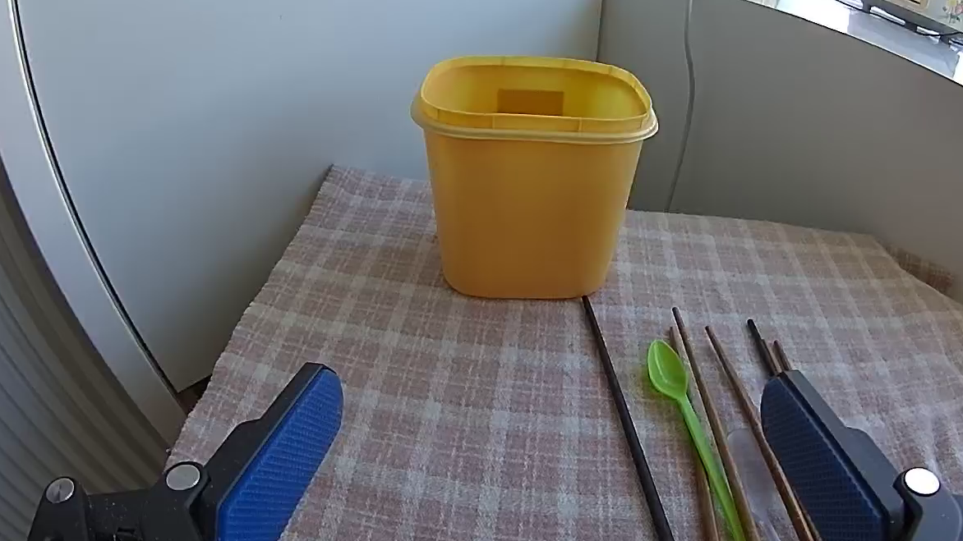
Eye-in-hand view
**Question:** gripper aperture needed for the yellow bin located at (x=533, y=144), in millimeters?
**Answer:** My estimate is 119 mm.

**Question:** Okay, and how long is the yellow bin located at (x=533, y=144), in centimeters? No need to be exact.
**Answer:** About 17 cm, I think.

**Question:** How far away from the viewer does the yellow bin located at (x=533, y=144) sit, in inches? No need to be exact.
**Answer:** I'd estimate 10 in.

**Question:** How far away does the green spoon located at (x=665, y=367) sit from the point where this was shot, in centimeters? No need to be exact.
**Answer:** That's 29 cm.

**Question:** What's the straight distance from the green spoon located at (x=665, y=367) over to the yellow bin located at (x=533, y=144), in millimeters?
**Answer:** My estimate is 152 mm.

